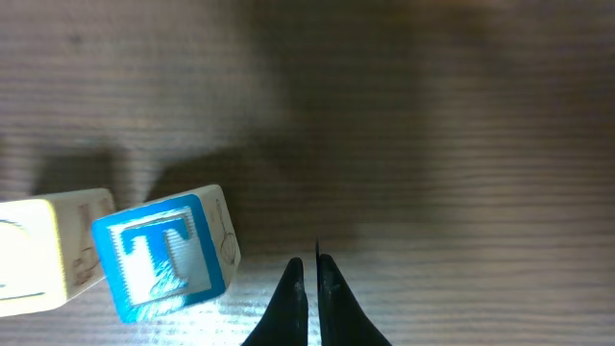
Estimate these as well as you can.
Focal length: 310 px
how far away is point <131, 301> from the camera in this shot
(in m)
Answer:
0.083 m
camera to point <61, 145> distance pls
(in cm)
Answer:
11.0 cm
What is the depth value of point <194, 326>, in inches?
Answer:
4.5 in
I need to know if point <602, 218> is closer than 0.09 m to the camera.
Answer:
Nope
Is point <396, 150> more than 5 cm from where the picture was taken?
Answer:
Yep
